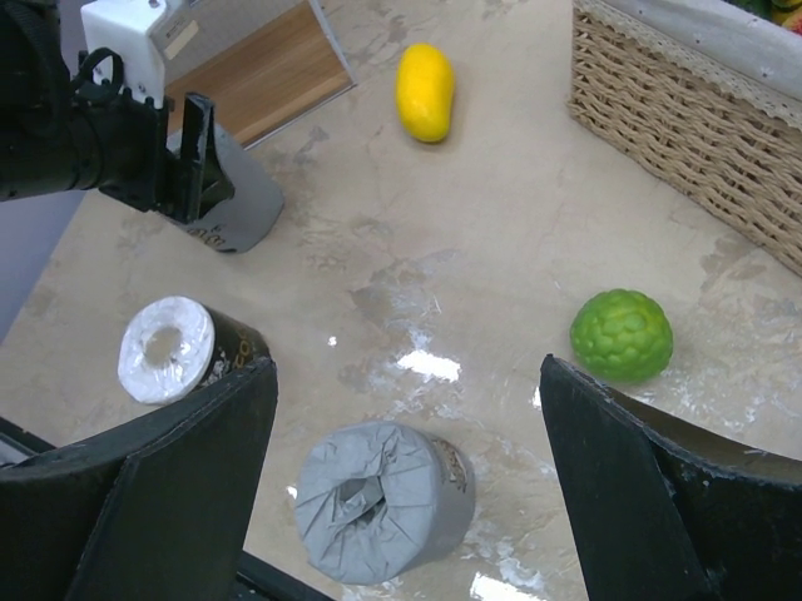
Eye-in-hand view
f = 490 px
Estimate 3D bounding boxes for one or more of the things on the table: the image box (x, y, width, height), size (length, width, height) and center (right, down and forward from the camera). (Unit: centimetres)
- white toilet paper roll: [294, 422, 181, 163]; [10.8, 9.6, 12.3]; [-0.3, 15.0, 37.0] cm
- yellow mango: [396, 44, 59, 99]; [10.7, 5.9, 5.3]; [3.0, -22.0, 54.2] cm

